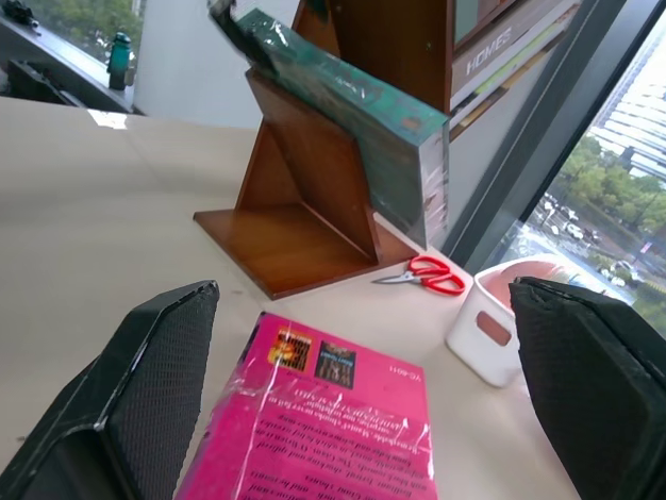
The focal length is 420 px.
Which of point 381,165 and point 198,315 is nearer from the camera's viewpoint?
point 198,315

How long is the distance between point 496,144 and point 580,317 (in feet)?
2.51

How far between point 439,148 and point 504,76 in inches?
8.83

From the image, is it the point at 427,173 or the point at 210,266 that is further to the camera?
the point at 210,266

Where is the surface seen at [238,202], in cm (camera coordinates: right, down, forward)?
(-11.8, -5.9, 52.2)

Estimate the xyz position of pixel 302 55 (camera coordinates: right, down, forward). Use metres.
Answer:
(-0.024, -0.155, 0.332)

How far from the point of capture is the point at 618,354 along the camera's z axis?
2.58 inches

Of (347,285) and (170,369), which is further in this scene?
(347,285)

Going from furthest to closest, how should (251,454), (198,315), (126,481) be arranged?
1. (251,454)
2. (198,315)
3. (126,481)

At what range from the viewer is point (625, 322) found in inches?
2.78

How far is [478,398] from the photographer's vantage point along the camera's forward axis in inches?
15.72

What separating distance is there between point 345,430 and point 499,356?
19.6 cm

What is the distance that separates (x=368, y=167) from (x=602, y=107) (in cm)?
68.6

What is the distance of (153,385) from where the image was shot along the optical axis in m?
0.07

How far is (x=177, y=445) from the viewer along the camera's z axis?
7.5 cm

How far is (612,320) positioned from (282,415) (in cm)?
24.0

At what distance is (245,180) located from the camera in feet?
1.69

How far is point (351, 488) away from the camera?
0.823 feet

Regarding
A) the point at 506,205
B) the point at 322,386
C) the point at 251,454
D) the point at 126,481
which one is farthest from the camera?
the point at 506,205

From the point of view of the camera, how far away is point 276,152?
1.714ft

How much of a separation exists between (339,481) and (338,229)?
0.35 metres

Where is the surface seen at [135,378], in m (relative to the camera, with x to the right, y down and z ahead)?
(-0.030, 0.020, 0.063)

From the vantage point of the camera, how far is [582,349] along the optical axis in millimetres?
72
